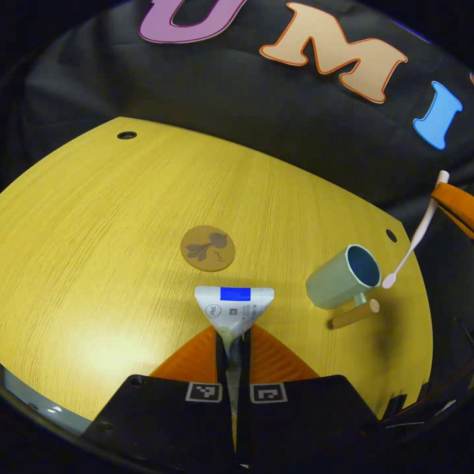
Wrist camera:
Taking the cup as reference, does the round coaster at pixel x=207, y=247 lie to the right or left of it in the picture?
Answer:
Left
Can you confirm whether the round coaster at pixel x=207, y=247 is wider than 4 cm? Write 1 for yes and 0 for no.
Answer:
1
